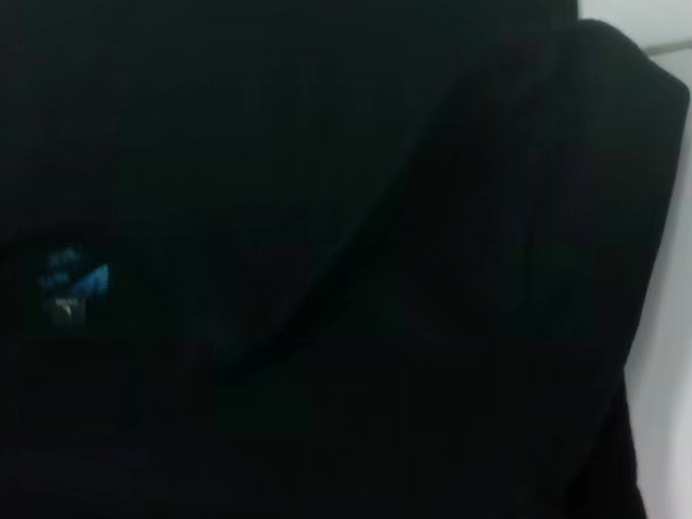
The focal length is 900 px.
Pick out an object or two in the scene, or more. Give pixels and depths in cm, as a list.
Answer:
- shirt [278, 237]: 36.7 cm

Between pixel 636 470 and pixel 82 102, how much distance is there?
0.323 m

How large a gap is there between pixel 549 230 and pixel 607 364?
0.172ft

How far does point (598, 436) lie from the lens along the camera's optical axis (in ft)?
0.930

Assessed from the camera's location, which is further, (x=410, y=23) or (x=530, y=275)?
(x=410, y=23)

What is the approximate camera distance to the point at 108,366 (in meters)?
0.375

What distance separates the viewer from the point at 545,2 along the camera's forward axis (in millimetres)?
370

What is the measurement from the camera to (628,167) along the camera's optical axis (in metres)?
0.316

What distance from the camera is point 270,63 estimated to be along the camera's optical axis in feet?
1.371

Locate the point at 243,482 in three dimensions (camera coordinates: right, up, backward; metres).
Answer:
(-0.036, -0.079, -0.323)

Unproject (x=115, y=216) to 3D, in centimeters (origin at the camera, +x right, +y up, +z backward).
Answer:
(-10.5, 1.9, -41.0)

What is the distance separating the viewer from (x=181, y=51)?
0.449 m

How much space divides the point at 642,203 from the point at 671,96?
4.2cm

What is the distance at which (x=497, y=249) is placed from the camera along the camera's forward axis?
32.1 cm

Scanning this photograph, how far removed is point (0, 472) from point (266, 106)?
190mm

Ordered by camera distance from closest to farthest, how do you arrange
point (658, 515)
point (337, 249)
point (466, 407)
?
point (658, 515) < point (466, 407) < point (337, 249)

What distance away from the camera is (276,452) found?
32.2cm

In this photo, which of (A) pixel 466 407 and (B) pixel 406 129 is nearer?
(A) pixel 466 407
